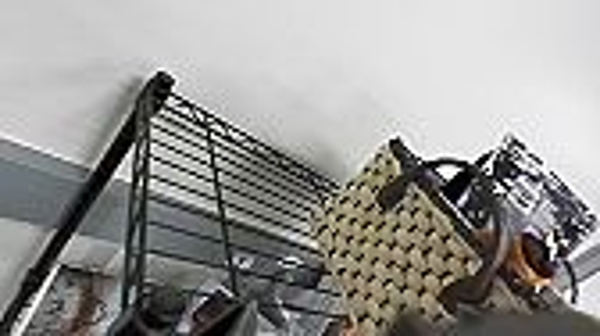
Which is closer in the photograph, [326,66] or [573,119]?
[326,66]

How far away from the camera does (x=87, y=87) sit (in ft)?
1.512

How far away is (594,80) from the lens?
813 millimetres

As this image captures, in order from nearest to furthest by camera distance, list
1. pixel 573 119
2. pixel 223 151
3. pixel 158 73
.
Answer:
1. pixel 158 73
2. pixel 223 151
3. pixel 573 119

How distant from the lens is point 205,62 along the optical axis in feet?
1.610

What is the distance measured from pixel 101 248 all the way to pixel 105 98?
32.8cm

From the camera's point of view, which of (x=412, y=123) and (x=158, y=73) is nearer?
(x=158, y=73)

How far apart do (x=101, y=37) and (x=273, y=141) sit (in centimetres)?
32.3

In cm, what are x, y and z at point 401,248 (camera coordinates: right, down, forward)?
(11.6, 7.8, 35.1)

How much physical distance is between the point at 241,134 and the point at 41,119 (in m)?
0.297

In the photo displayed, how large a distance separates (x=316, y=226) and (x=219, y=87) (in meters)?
0.279

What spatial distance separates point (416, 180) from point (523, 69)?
577mm

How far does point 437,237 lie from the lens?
1.077 feet

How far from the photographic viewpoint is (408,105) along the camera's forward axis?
68.8cm

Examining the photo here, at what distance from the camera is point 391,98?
2.162ft

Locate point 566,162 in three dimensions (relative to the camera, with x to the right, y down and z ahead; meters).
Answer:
(0.865, -0.046, 1.017)

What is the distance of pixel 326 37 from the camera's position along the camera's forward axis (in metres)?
0.528

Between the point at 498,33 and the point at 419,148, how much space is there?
0.280 meters

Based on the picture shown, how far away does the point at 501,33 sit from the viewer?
24.90 inches

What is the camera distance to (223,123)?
55.1 centimetres

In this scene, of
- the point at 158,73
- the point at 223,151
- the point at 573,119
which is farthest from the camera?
the point at 573,119

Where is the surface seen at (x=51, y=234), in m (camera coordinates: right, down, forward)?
(-0.448, 0.105, 0.584)
